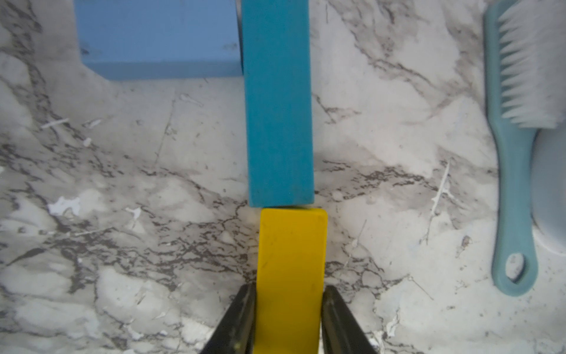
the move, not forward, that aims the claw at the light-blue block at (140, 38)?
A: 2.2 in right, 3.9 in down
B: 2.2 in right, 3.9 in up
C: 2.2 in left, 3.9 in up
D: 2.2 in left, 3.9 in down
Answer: C
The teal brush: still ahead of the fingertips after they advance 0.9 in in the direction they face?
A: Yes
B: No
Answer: A
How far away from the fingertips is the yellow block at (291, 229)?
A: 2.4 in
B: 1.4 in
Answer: B
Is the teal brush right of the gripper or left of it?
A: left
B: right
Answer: B
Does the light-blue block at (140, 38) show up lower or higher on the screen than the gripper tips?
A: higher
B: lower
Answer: A
